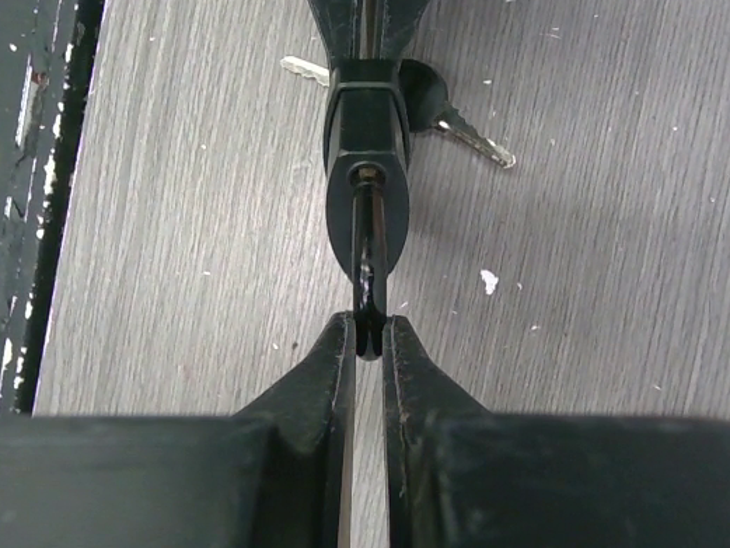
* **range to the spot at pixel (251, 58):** 24 cm
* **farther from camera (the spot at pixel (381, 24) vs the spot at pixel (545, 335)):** the spot at pixel (545, 335)
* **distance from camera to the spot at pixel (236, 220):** 24 cm
